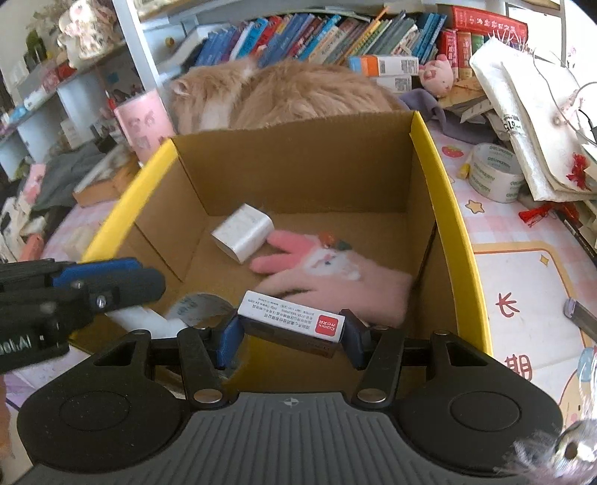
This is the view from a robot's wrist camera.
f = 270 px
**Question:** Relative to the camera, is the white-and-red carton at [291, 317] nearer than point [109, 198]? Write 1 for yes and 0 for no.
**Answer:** 1

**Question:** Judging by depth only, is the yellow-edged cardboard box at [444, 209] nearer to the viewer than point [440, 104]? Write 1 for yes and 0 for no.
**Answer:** 1

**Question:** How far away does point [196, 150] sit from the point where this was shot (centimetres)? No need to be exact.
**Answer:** Approximately 26cm.

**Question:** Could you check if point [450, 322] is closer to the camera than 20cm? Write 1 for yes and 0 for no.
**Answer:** 1

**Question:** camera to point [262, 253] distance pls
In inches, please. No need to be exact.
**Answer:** Approximately 11in.

